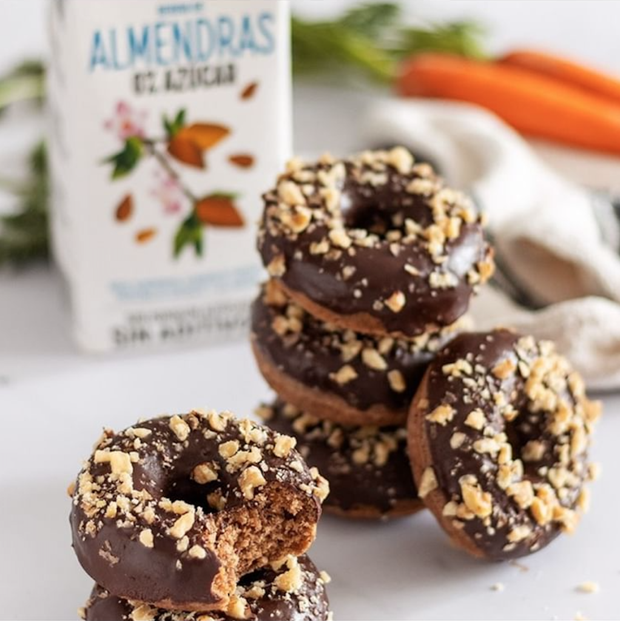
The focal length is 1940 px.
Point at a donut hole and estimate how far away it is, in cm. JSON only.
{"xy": [381, 209], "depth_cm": 60.8}
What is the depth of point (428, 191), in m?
0.60
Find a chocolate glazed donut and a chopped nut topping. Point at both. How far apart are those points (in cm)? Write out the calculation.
Chocolate glazed donut: at (192, 507), depth ≈ 52.4 cm
Chopped nut topping: at (475, 496), depth ≈ 56.5 cm
Difference across the image ≈ 8.0 cm
Depth difference = 56.5 − 52.4 = 4.1 cm
Total distance = √(difference across the image² + depth difference²) = √(8.0² + 4.1²) = 9.0 cm
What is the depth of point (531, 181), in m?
0.76
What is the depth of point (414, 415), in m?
0.58
